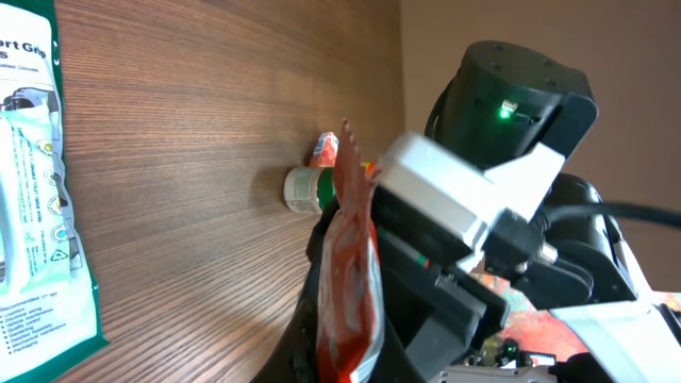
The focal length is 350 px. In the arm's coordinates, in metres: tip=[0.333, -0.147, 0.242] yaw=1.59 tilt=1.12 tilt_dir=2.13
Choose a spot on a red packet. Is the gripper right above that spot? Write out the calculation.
Red packet: pixel (351, 313)
Spot straight below the gripper: (17, 249)
Error right in the image ≈ -0.019 m, ignoring height (the point only appears right of the landing spot because of the viewpoint)
Error up in the image ≈ 0.008 m, ignoring height (the point only appears below the landing spot because of the viewpoint)
Image right, in the arm's axes = (cos(yaw), sin(yaw)) = (cos(1.59), sin(1.59)) = (-0.019, 1.000)
Image up, in the arm's axes = (-sin(yaw), cos(yaw)) = (-1.000, -0.019)
Move = error right * image right + error up * image up = -0.019 * (-0.019, 1.000) + 0.008 * (-1.000, -0.019) = (-0.008, -0.019) m
Goal = tip + move = (0.333, -0.147) + (-0.008, -0.019) = (0.325, -0.166) m
Length of the move = sqrt((-0.008)^2 + (-0.019)^2) = 0.021 m
Lined up (within 0.02 m)? 0.021 >= 0.02, so no
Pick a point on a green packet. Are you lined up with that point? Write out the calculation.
Green packet: pixel (50, 320)
Spot straight below the gripper: (17, 249)
Error right in the image ≈ 0.029 m
Error up in the image ≈ -0.057 m
Image right, in the arm's axes = (cos(yaw), sin(yaw)) = (cos(1.59), sin(1.59)) = (-0.019, 1.000)
Image up, in the arm's axes = (-sin(yaw), cos(yaw)) = (-1.000, -0.019)
Move = error right * image right + error up * image up = 0.029 * (-0.019, 1.000) + (-0.057) * (-1.000, -0.019) = (0.056, 0.030) m
Goal = tip + move = (0.333, -0.147) + (0.056, 0.030) = (0.389, -0.117) m
Length of the move = sqrt(0.056^2 + 0.030^2) = 0.064 m
Lined up (within 0.02 m)? 0.064 >= 0.02, so no
